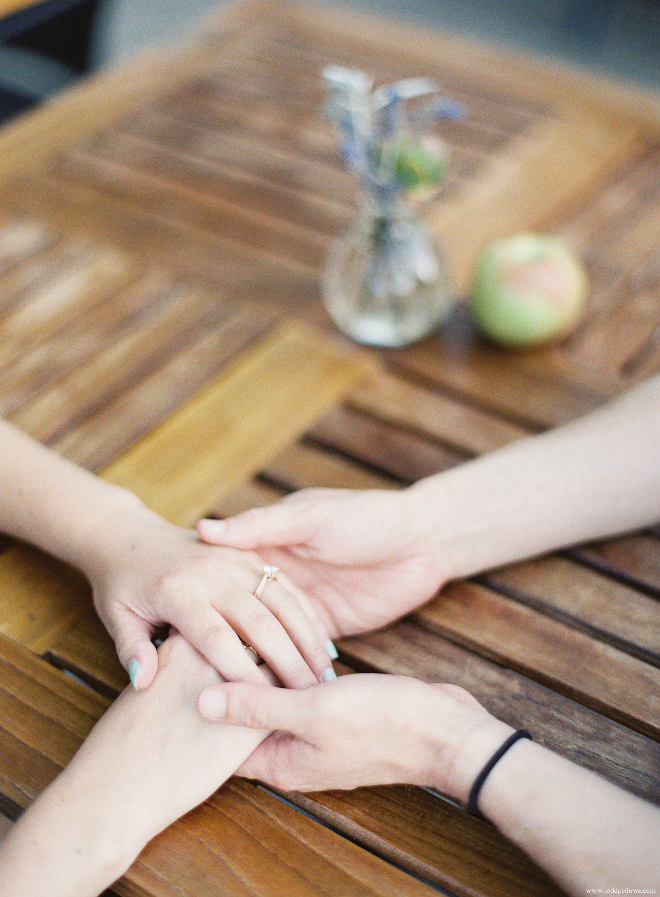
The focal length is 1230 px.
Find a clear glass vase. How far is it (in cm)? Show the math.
Position in the image: (386, 277)
Edges: (381, 204), (392, 345)
Apparent size = sqrt((392 - 381)^2 + (345 - 204)^2) = 141 px
Physical size: about 10.0 cm
Depth = focal length * physical size / apparent size = 1230 * 10.0 / 141 = 87.2 cm
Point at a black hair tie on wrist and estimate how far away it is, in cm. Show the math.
Position in the image: (488, 769)
Edges: (467, 807), (519, 729)
Apparent size = sqrt((519 - 467)^2 + (807 - 729)^2) = 94 px
Physical size: about 4.7 cm
Depth = focal length * physical size / apparent size = 1230 * 4.7 / 94 = 61.5 cm
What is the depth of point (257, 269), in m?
0.941
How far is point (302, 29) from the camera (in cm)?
124.7
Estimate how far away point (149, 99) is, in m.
1.135
